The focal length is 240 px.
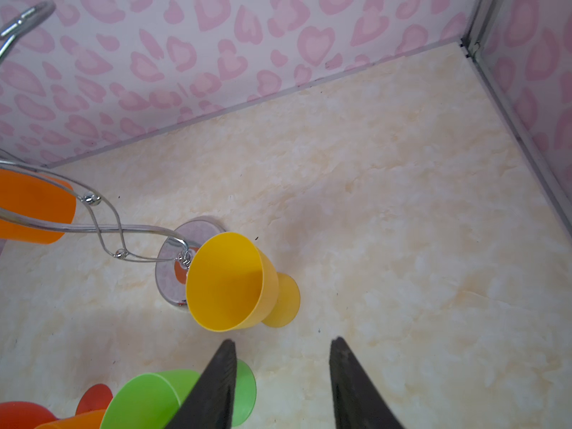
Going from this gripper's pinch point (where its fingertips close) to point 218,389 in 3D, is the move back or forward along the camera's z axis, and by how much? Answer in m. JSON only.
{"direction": "back", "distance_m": 0.019}

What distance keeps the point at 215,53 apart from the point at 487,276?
57.4cm

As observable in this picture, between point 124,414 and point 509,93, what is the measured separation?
700 mm

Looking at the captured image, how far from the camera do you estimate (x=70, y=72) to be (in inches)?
19.32

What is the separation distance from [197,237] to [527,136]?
587 mm

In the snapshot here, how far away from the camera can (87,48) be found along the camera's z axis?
0.456m

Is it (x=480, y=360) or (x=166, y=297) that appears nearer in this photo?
(x=480, y=360)

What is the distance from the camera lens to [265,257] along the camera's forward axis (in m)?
0.232

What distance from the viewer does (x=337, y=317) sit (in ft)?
1.102

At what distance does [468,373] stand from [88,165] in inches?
34.35

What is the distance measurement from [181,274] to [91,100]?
46.2cm

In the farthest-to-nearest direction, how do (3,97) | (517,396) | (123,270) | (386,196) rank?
(3,97), (123,270), (386,196), (517,396)

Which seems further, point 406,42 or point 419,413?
point 406,42

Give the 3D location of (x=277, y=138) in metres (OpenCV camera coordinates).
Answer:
(-0.019, -0.143, 0.488)

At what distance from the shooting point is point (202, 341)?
37.2 centimetres

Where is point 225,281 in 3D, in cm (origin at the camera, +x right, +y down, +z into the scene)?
(-7.1, 7.3, 27.7)

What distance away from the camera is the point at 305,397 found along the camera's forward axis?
0.311 meters

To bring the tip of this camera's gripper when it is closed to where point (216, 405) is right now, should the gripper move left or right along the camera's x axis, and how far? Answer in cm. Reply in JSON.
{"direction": "left", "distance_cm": 1.7}

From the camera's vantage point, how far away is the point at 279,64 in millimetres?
511

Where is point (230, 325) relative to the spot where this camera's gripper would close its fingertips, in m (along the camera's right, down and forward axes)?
(-0.051, 0.049, 0.136)

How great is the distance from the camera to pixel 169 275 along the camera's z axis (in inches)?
16.13

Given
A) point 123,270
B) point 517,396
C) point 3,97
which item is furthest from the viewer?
point 3,97

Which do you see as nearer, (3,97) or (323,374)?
(323,374)

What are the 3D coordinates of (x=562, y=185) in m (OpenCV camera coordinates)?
(0.414, -0.041, 0.370)

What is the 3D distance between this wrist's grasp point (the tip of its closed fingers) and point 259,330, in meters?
0.288

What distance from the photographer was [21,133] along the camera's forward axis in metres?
0.612

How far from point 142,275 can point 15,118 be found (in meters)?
0.527
